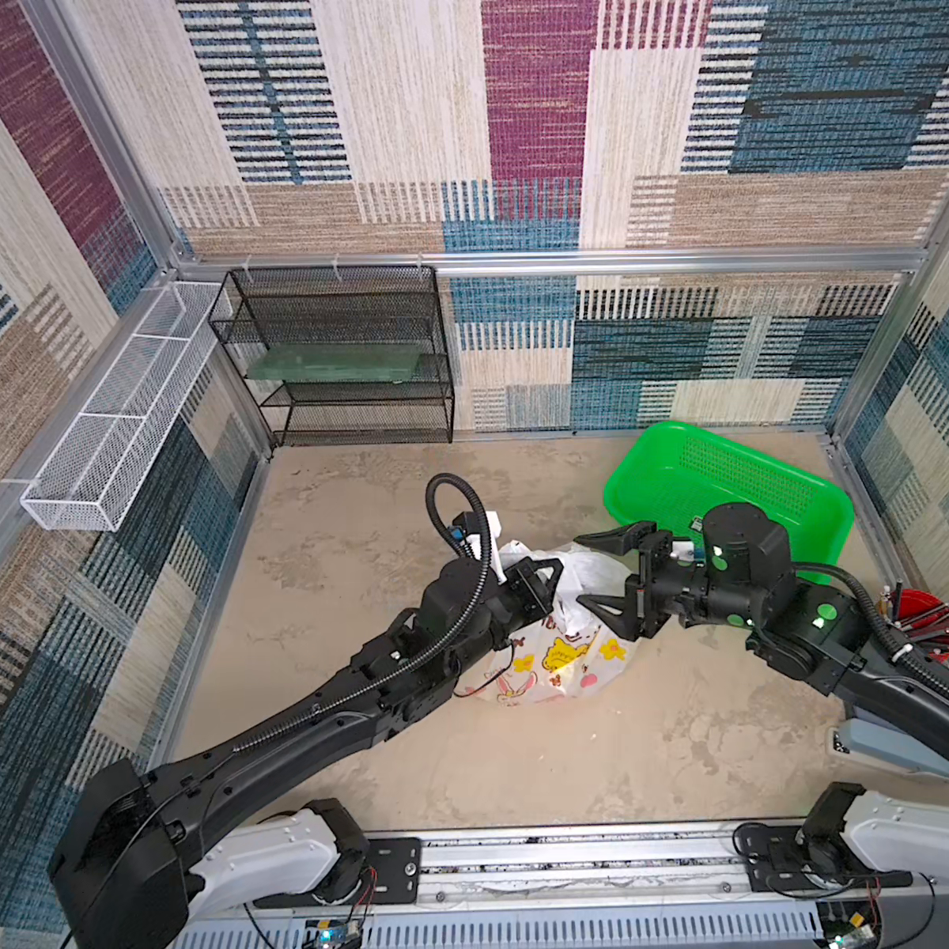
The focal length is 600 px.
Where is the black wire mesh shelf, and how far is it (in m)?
(337, 353), 1.091 m
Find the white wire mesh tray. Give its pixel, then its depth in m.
(92, 482), 0.714 m
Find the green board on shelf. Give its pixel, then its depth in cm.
(308, 362), 100.1 cm
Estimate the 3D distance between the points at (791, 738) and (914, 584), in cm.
40.9
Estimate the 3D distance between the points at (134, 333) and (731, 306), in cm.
93.5
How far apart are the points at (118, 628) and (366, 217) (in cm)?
68.7
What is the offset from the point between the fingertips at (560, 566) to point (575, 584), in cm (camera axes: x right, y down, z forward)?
1.8, 2.0, -1.0
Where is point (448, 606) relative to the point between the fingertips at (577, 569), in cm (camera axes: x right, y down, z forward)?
-12.8, 1.6, -13.7
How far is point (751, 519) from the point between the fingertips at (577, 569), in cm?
21.7
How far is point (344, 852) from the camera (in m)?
0.633
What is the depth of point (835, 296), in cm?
104.5
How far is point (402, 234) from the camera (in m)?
0.934
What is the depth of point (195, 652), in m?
0.997
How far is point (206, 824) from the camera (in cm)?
42.1
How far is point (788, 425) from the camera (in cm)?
126.6
